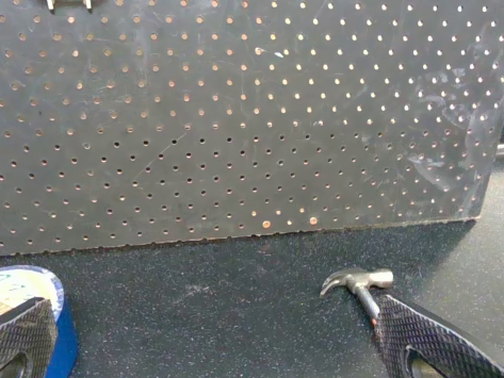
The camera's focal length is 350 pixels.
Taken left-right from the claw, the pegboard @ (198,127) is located twenty-one millimetres left.
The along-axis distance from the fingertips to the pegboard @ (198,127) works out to two hundred thirty-four millimetres.
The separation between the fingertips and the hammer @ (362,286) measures two hundred thirty-four millimetres.
